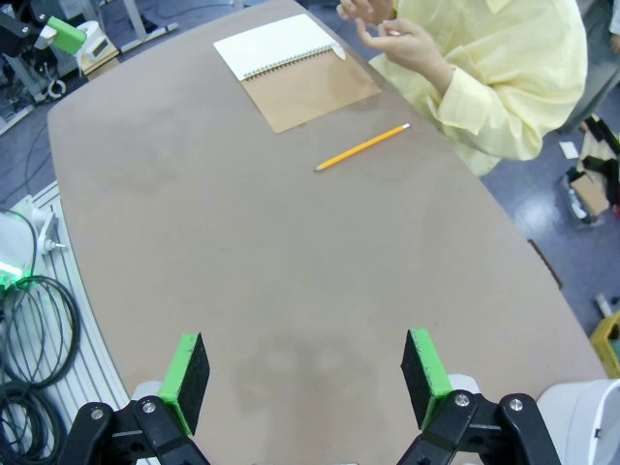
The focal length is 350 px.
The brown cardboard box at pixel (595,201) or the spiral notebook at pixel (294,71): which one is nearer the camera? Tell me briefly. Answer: the spiral notebook
